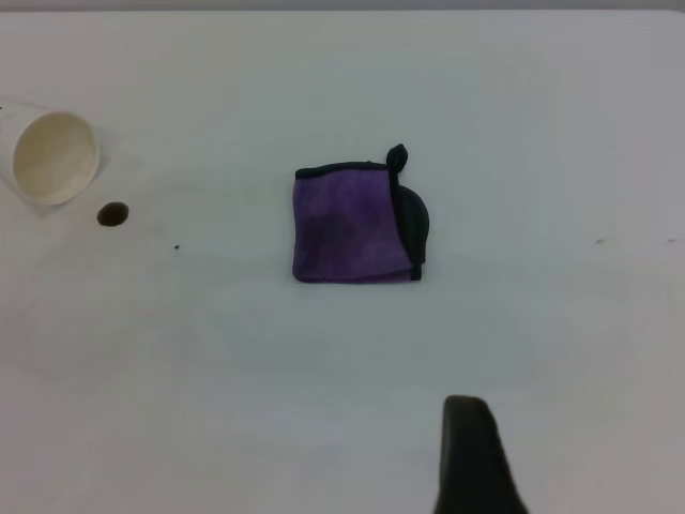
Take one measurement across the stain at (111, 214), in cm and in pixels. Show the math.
True size ≈ 2.8 cm
Endpoints: (97, 214), (127, 214)
Size in the image = 127 − 97 = 30 px
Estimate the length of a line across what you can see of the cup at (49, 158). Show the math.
True size ≈ 9.0 cm
Endpoints: (49, 109), (49, 203)
Size in the image = 203 − 109 = 94 px
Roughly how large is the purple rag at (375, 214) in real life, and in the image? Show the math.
True size ≈ 12.0 cm
Endpoints: (294, 214), (427, 214)
Size in the image = 427 − 294 = 133 px
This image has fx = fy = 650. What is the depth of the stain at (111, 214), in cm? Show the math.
Depth = focal length × true size / size in the image = 650 × 2.8 / 30 = 60.7 cm
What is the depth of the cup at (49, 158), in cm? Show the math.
Depth = focal length × true size / size in the image = 650 × 9.0 / 94 = 62.2 cm
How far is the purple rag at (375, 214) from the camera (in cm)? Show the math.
Depth = focal length × true size / size in the image = 650 × 12.0 / 133 = 58.6 cm
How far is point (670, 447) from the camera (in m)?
0.47
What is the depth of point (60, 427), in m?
0.50
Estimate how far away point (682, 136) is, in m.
0.63
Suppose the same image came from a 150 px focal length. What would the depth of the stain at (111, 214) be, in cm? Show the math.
Depth = focal length × true size / size in the image = 150 × 2.8 / 30 = 14.0 cm
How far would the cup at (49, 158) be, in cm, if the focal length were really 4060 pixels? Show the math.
Depth = focal length × true size / size in the image = 4060 × 9.0 / 94 = 388.7 cm
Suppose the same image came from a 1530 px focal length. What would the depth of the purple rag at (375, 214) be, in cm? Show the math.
Depth = focal length × true size / size in the image = 1530 × 12.0 / 133 = 138.0 cm
